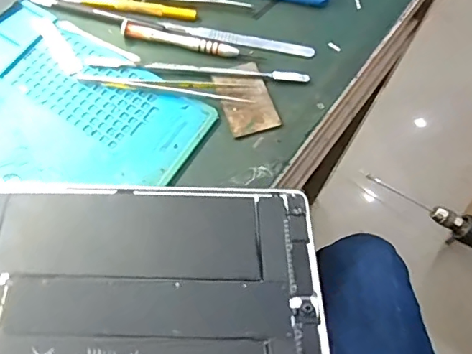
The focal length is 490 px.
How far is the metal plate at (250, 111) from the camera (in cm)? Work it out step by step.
Edge pixels: (241, 64), (269, 130)
Physical span ≈ 5.3 cm
Span in the image = √((269 − 241)² + (130 − 64)²) = 72 px
Distance = focal length × physical span / span in the image = 490 × 5.3 / 72 = 36.1 cm
